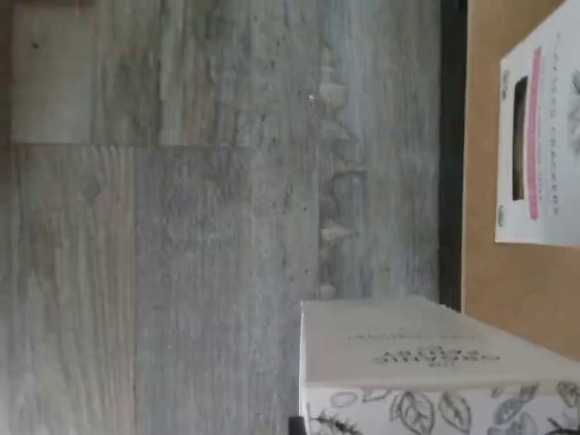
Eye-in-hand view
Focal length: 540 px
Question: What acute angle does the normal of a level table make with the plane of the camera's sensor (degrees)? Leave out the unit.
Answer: 89

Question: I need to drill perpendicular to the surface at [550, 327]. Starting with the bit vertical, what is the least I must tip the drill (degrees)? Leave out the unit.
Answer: 3

